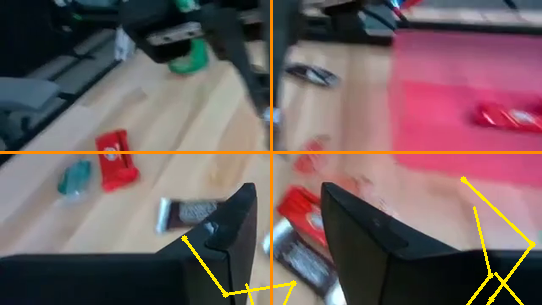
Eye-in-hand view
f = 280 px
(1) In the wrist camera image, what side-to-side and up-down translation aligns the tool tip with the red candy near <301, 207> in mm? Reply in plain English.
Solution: Slide 18 mm to the right and 78 mm down.
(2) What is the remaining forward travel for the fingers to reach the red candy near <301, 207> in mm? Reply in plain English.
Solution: 117 mm along the approach axis.
